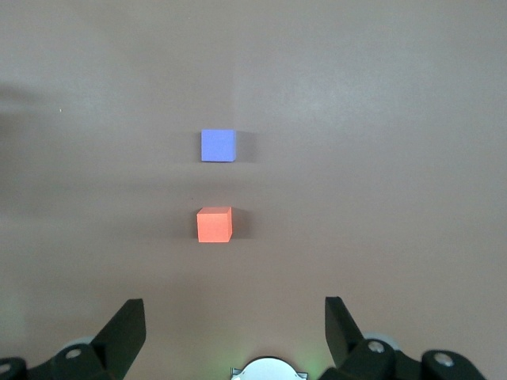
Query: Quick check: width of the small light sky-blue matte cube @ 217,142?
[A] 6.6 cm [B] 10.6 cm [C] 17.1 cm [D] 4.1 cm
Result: [A] 6.6 cm
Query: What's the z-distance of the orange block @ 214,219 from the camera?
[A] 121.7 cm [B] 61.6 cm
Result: [B] 61.6 cm
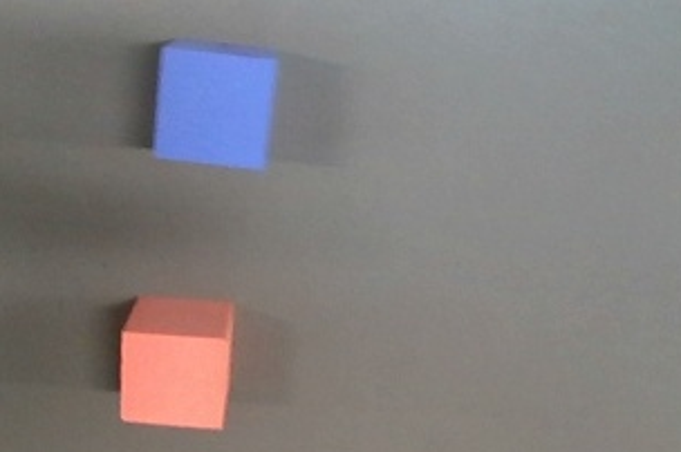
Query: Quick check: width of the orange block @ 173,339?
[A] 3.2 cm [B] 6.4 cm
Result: [B] 6.4 cm
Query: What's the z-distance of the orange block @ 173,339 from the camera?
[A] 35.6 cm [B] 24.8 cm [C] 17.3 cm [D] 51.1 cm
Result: [D] 51.1 cm
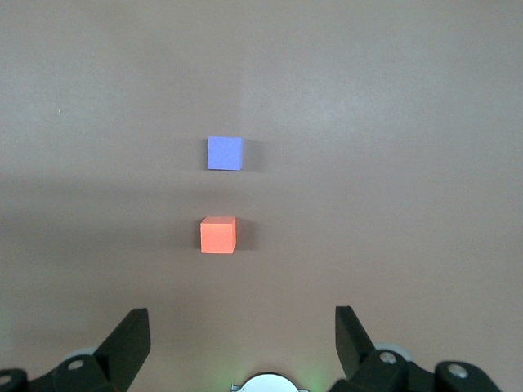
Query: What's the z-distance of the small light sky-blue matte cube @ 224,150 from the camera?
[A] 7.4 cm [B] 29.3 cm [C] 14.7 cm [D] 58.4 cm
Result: [D] 58.4 cm
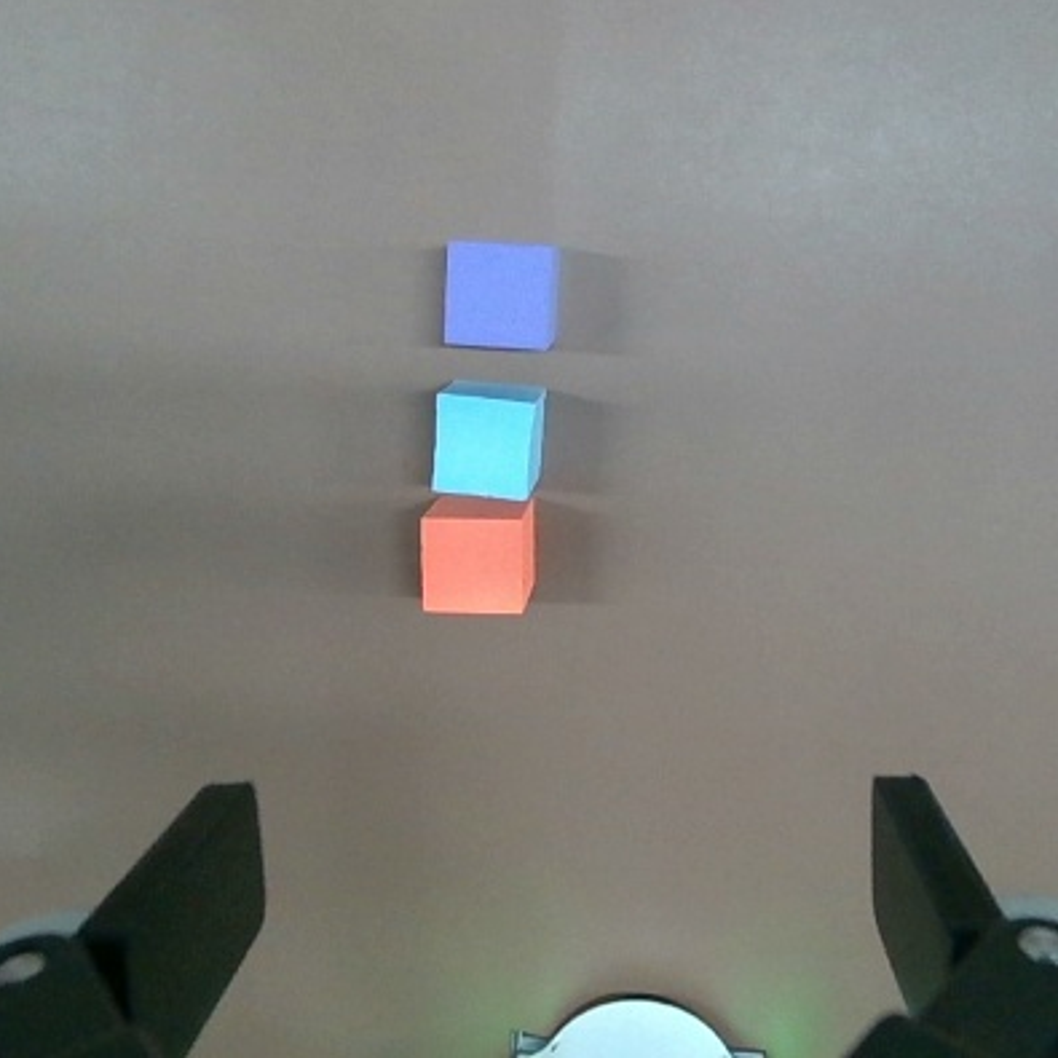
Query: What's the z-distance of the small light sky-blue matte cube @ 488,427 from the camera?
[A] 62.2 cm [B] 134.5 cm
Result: [A] 62.2 cm
